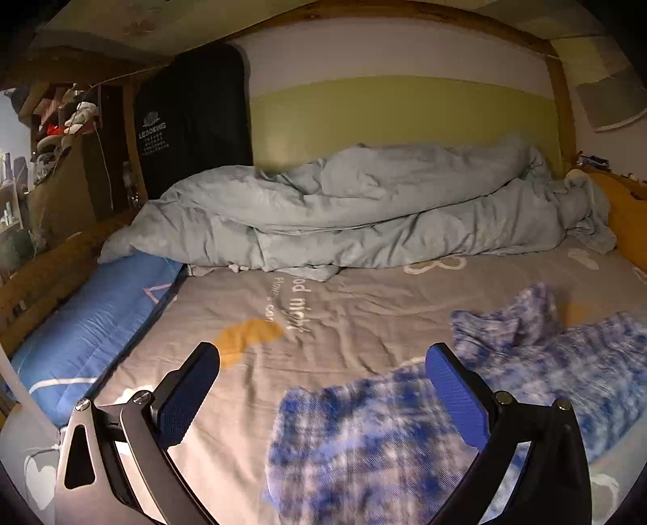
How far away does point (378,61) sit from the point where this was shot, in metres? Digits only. 0.66
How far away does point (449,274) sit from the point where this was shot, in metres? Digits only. 0.49
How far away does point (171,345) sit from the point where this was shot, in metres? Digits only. 0.41
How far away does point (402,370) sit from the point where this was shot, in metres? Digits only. 0.30
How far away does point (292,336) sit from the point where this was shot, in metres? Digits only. 0.40
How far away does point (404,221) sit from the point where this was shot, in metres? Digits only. 0.55
